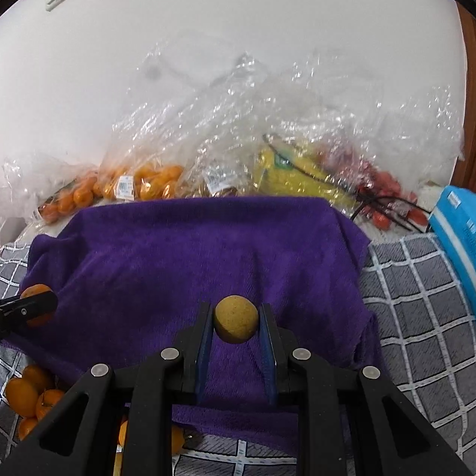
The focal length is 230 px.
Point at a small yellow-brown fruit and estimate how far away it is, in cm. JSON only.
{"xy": [235, 323], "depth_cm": 11.0}
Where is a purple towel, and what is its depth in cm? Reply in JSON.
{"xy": [194, 259], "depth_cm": 22.8}
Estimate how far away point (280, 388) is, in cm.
6.5
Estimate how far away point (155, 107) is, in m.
0.28
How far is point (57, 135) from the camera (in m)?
0.35
